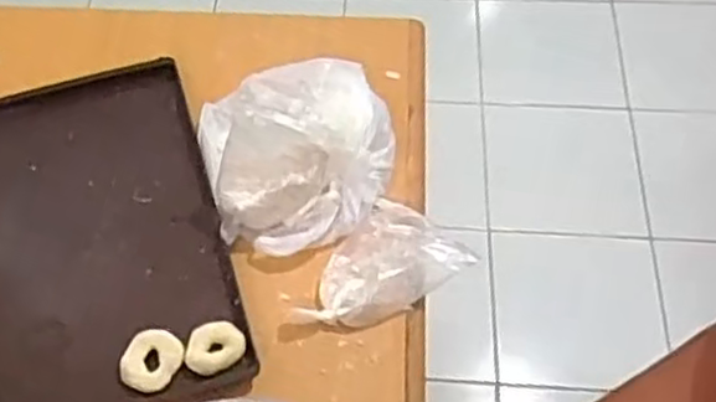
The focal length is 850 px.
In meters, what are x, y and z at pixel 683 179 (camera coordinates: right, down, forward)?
(0.681, -0.049, 1.880)

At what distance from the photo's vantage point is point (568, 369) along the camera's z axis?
5.184 ft

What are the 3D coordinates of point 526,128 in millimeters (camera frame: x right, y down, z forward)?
(344, -152, 1800)

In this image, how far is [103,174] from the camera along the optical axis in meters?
0.836

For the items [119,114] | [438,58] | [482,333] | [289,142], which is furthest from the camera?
[438,58]

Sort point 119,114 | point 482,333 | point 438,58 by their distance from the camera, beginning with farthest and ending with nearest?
point 438,58, point 482,333, point 119,114

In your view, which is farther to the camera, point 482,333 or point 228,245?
point 482,333

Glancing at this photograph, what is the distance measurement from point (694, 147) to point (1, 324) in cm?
150.4

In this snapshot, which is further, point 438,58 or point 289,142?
point 438,58

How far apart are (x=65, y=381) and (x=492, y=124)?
1.246m

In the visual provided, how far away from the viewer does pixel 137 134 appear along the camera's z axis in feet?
2.795

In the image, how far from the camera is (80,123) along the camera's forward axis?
859 millimetres

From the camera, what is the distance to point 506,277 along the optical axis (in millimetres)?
1622

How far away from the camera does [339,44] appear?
3.035 ft

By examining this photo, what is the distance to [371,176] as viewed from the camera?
2.709ft

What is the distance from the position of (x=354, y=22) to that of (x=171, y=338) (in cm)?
40.3

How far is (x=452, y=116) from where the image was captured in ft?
5.945

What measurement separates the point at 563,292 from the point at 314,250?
921 millimetres

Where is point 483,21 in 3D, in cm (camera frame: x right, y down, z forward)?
(28.2, -41.0, 196.4)

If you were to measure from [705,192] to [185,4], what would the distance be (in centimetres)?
122.4

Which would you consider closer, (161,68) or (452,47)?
(161,68)

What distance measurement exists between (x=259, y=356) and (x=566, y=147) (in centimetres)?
121.8

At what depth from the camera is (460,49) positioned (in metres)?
1.957
